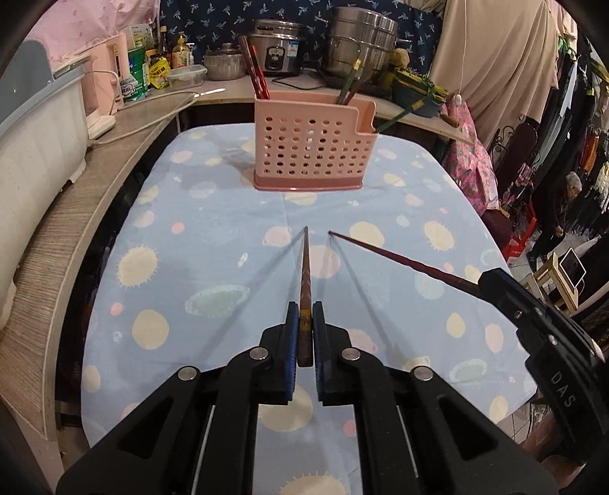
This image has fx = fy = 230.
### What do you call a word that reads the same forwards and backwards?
A palindrome

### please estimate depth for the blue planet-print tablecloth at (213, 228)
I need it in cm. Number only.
29.7

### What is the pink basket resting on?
It is resting on a table covered with a light blue cloth with spots and other round shapes.

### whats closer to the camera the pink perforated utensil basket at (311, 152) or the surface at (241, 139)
pink perforated utensil basket at (311, 152)

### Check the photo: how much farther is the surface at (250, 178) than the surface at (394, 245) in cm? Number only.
5.2

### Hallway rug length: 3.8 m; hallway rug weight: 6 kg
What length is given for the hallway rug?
The hallway rug is 3.8 m long.

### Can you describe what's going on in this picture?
A black gripper reaches over a table with a patterned cloth, where there are thin pointed sticks and a pink basket holding more sticks, with cookware and hanging clothes in the background.

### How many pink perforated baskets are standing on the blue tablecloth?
Just one

